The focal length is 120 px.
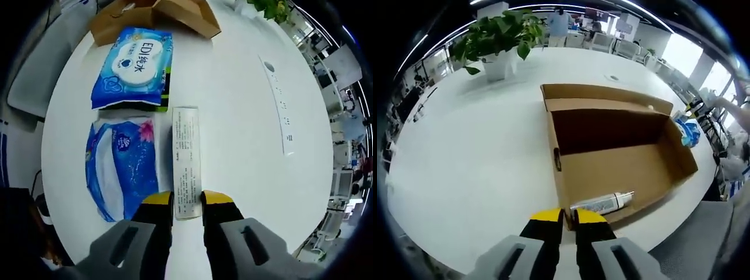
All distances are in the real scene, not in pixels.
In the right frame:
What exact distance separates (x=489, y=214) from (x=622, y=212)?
8.86 inches

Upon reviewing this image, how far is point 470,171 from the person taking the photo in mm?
192

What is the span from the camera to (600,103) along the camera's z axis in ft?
0.985

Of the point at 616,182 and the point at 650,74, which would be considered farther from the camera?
the point at 650,74

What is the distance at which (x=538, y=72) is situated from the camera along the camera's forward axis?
0.406 metres

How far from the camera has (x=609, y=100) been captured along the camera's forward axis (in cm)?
32.8

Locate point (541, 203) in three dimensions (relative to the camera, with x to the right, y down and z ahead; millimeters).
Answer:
(-45, 84, 187)

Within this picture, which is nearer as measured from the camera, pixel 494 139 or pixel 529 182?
pixel 529 182

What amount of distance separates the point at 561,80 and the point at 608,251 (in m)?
0.454

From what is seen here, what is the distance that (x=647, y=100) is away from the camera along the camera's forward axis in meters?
0.294

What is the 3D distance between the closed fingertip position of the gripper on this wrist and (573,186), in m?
0.081

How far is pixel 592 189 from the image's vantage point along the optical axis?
20.5 cm

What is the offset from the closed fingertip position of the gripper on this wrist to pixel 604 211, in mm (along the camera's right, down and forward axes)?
(56, 37, 37)

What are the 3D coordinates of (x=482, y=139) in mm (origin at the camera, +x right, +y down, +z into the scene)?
(-202, -30, 232)

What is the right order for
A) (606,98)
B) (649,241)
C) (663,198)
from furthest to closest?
(606,98) > (663,198) > (649,241)

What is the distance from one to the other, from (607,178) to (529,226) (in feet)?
0.581

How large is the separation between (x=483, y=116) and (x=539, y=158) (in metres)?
0.213

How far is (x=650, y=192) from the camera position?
0.689ft

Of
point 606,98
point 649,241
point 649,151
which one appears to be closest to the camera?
point 649,241

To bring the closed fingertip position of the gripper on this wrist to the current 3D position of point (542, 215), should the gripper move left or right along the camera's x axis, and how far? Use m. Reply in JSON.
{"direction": "left", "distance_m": 0.019}

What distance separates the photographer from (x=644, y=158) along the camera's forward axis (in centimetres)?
25.1

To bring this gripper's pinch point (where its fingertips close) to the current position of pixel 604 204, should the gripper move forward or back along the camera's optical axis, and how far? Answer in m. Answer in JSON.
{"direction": "forward", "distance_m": 0.041}

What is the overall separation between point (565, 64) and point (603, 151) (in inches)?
19.28

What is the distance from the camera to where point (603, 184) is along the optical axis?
21.1 centimetres

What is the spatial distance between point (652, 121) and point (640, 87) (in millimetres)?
372

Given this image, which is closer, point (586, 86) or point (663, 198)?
point (663, 198)

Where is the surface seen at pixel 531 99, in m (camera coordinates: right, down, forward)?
(-0.106, -0.146, 0.311)
